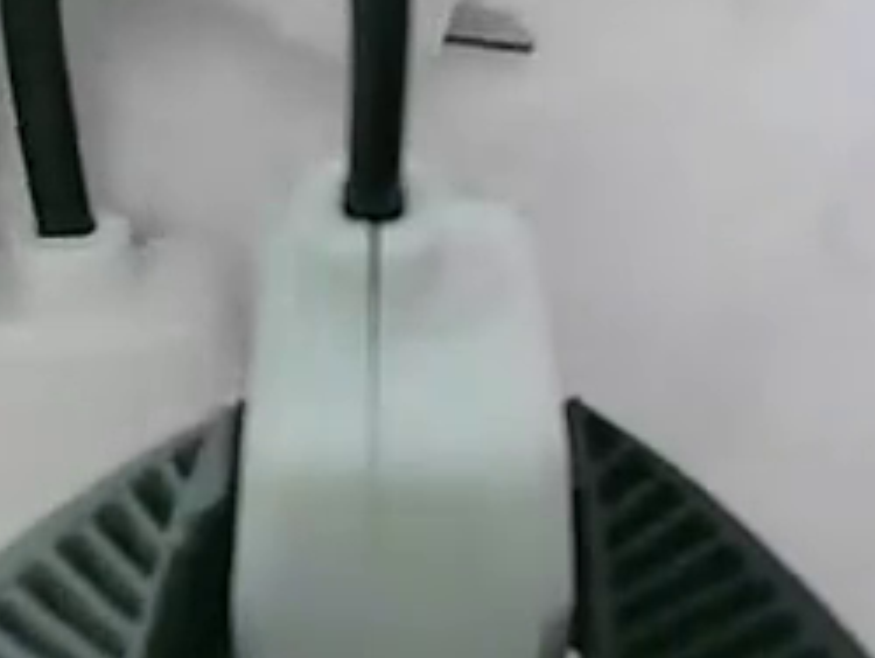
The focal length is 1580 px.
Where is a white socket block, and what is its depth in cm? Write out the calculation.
Pixel: (407, 481)
Edges: (235, 555), (567, 573)
Size in pixels = sqrt((567 - 235)^2 + (573 - 555)^2) = 332 px
Physical size: about 2.3 cm
Depth = focal length * physical size / size in pixels = 1580 * 2.3 / 332 = 10.9 cm
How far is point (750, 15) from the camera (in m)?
0.154
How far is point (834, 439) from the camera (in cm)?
18.2
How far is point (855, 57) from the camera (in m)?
0.157
